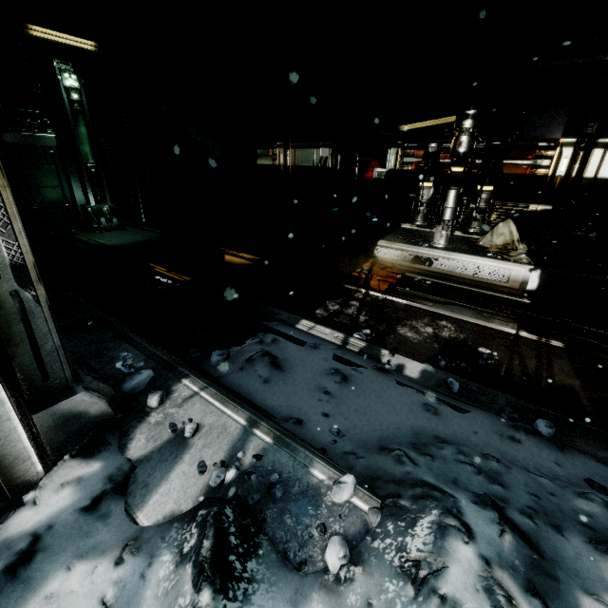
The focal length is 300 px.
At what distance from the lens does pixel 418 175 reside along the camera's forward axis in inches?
241

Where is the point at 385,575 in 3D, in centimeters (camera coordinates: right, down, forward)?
(31, 102, 115)

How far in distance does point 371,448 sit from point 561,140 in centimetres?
712

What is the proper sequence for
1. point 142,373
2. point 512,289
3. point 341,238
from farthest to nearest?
1. point 341,238
2. point 512,289
3. point 142,373

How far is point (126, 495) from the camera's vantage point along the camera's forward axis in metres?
1.49

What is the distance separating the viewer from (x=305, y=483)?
158 centimetres

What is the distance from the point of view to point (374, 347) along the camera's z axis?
3.51 m

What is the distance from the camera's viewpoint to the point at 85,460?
1578mm

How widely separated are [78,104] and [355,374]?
31.9ft

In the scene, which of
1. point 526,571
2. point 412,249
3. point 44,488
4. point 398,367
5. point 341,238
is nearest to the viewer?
point 526,571

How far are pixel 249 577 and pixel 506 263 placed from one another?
6005 mm

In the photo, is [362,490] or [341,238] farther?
[341,238]

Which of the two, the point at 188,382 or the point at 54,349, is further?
the point at 188,382

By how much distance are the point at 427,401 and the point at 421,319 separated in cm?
176

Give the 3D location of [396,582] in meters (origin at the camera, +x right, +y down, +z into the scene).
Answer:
(0.34, 1.02, 1.11)

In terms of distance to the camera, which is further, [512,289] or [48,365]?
[512,289]

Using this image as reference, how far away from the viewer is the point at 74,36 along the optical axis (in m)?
7.14

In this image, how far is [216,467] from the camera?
1640mm

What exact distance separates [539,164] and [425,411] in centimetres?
653

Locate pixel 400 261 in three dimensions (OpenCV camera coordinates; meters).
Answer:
(2.00, -0.88, 6.31)

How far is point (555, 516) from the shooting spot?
158cm

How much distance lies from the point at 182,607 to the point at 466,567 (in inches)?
38.2

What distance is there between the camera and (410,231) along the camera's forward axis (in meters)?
7.68
